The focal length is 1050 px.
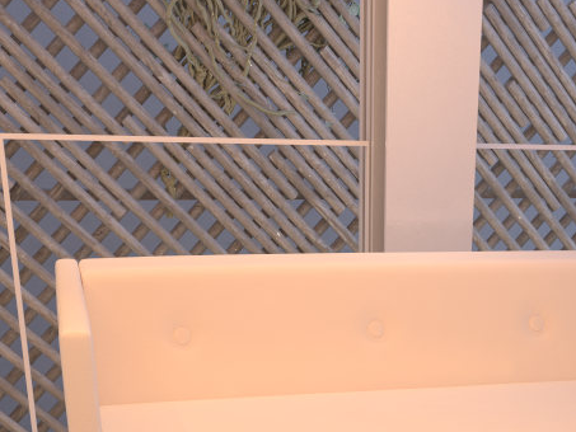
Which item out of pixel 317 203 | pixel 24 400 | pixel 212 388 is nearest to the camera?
pixel 212 388

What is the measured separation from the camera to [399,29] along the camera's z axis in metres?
1.73

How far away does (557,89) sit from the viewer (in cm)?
360

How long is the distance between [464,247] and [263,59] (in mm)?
1623

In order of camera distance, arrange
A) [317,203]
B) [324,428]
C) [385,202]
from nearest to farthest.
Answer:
[324,428], [385,202], [317,203]

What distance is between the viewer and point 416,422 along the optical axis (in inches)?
44.3

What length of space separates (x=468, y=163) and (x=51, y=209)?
1663mm

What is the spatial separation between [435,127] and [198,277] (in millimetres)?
587

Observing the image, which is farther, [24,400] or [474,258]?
[24,400]

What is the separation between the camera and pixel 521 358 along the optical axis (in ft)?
4.50

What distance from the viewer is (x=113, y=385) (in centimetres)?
127

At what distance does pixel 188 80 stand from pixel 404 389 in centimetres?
204

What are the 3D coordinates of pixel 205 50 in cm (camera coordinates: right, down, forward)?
(-22, -43, 325)

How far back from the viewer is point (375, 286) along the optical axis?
1358mm

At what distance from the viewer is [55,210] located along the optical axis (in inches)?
124

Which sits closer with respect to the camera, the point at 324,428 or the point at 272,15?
the point at 324,428

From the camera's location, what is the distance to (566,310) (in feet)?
4.60

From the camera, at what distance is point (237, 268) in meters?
1.33

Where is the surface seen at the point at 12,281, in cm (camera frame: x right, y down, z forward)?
(-76, 19, 312)

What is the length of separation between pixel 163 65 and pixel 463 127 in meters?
1.65

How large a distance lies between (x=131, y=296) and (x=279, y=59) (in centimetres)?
208

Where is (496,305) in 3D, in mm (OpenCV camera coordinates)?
(270, 110, 1384)
